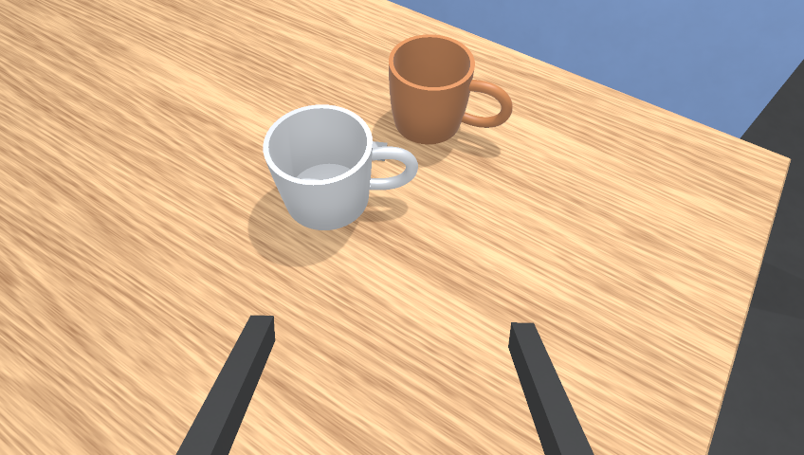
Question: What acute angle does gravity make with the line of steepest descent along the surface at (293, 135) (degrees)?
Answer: about 4°

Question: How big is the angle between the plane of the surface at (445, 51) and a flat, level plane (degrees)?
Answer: about 89°

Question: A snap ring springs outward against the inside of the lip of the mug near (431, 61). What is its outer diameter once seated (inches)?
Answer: about 2.6 in

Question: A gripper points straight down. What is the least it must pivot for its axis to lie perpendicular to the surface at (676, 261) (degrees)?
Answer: about 0°

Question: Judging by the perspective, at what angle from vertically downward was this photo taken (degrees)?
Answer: about 34°

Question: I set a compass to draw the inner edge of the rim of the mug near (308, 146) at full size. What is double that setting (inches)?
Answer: about 2.9 in

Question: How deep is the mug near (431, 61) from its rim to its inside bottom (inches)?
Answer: about 2.5 in

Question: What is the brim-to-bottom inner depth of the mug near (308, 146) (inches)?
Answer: about 2.4 in

